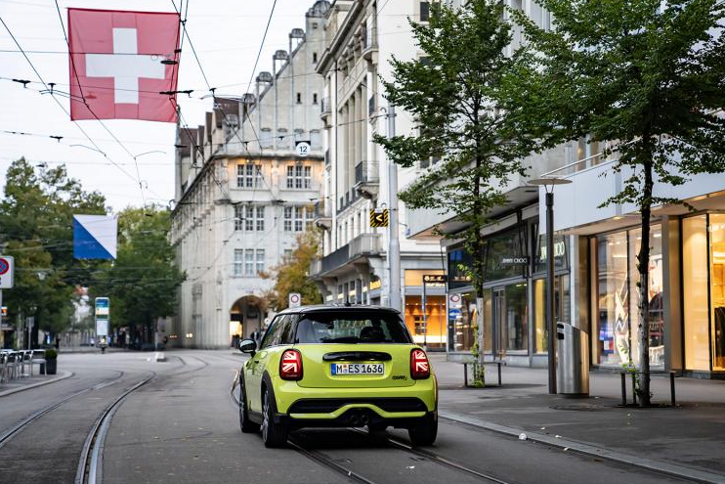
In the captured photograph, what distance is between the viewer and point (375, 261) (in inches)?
2268

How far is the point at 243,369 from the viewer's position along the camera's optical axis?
579 inches

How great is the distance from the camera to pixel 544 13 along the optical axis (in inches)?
1349

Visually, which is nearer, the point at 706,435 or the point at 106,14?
the point at 706,435

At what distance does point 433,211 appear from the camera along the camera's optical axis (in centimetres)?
4256

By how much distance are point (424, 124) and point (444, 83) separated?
3.34 feet

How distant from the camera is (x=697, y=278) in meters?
27.0

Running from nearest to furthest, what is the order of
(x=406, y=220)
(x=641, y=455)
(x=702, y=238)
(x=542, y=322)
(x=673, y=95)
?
1. (x=641, y=455)
2. (x=673, y=95)
3. (x=702, y=238)
4. (x=542, y=322)
5. (x=406, y=220)

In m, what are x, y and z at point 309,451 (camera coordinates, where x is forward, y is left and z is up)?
(12.30, 0.57, -2.23)

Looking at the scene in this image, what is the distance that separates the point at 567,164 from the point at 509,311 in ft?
30.5

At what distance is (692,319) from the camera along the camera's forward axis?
27147 mm

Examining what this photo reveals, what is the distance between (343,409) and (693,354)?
17.2 meters

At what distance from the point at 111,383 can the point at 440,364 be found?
15155mm

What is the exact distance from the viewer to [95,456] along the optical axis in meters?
11.9

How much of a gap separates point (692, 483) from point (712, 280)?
17502 millimetres

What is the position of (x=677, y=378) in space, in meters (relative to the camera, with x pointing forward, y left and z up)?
(27.05, -7.41, -3.22)

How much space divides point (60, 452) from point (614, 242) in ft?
70.2

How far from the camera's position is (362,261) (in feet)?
194

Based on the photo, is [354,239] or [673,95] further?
[354,239]

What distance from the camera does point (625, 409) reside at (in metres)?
17.6

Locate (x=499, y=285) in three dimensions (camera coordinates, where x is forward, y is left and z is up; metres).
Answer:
(41.15, -4.91, -1.54)

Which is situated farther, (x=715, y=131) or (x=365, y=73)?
(x=365, y=73)

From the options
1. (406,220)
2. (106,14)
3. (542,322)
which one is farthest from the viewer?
(406,220)
